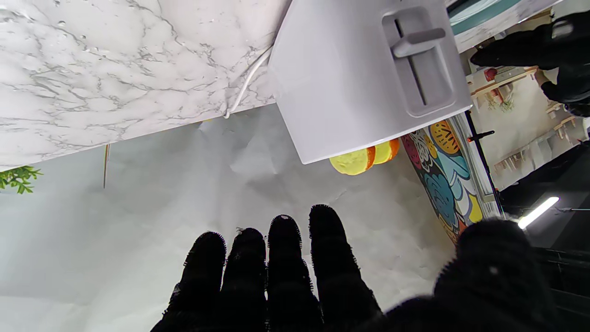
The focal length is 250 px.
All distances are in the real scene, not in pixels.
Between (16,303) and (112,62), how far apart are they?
61.8cm

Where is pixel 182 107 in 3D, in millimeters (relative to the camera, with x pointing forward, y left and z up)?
(450, 189, 111)

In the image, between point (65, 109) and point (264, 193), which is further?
point (264, 193)

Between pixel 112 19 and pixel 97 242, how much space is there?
613 millimetres

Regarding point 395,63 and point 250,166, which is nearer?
point 395,63

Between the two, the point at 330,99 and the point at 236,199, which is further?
the point at 236,199

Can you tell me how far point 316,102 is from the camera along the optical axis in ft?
0.88

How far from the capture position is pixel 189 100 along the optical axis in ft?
1.42

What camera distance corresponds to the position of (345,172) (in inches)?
14.40

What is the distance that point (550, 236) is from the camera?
3.06 m

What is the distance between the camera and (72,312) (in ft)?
1.85

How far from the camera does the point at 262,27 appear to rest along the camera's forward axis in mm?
291

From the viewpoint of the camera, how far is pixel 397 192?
3.438 feet

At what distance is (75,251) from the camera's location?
1.938 ft

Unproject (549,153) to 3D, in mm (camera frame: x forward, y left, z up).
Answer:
(2334, -2459, 150)

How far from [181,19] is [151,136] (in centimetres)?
60.7

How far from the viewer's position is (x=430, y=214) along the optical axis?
3.595ft

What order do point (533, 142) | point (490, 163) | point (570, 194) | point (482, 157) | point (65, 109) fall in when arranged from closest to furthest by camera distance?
point (65, 109) → point (482, 157) → point (490, 163) → point (533, 142) → point (570, 194)

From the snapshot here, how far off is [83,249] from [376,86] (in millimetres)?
738

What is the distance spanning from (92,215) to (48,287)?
0.17 m

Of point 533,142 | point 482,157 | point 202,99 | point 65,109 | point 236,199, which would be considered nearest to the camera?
point 65,109

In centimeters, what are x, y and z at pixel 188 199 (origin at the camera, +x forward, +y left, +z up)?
(78.3, 31.2, -9.4)

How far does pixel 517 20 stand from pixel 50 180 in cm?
130.5
